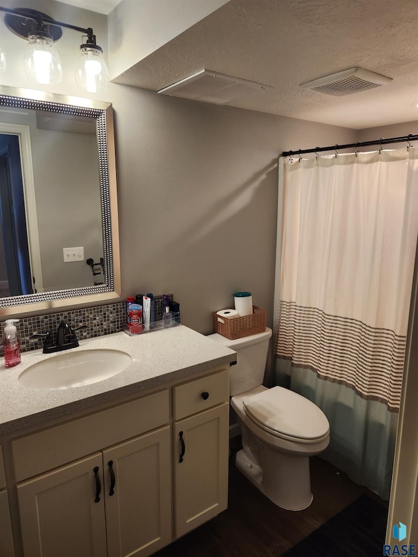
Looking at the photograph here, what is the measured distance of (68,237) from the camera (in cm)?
171

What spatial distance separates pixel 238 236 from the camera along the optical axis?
7.75ft

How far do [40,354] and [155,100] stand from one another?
1.32 metres

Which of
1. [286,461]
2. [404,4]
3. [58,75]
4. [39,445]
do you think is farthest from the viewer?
[286,461]

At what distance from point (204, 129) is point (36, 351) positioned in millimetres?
1427

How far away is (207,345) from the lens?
171cm

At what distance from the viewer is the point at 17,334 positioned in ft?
5.23

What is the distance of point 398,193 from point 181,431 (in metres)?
1.55

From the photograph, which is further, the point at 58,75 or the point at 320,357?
the point at 320,357

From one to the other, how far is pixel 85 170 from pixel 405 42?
1.35 metres

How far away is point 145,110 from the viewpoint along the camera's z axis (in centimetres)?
184

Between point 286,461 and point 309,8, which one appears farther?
point 286,461

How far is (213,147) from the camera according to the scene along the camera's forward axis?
214 cm

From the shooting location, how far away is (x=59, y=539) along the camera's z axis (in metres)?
1.33

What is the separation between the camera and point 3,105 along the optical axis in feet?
4.85

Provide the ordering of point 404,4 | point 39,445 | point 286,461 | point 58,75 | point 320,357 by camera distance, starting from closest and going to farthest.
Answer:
point 404,4, point 39,445, point 58,75, point 286,461, point 320,357

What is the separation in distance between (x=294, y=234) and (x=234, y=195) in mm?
485

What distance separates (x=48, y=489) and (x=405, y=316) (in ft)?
5.74

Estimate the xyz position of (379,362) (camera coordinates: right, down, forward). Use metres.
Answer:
(0.93, 0.46, 2.04)

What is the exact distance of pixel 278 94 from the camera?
1888mm

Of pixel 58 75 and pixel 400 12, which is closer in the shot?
pixel 400 12

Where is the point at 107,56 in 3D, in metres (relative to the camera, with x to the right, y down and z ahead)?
(-0.46, -1.00, 1.69)

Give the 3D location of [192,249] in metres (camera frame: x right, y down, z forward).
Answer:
(-0.09, -0.17, 2.14)
